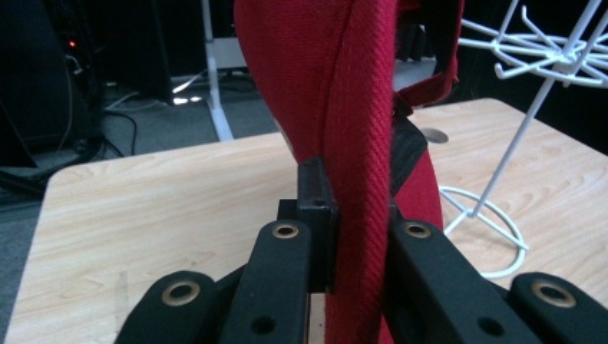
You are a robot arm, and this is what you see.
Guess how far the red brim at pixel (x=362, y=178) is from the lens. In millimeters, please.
79
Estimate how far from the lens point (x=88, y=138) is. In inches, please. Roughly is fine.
51
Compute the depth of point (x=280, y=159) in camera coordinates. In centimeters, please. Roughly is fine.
44
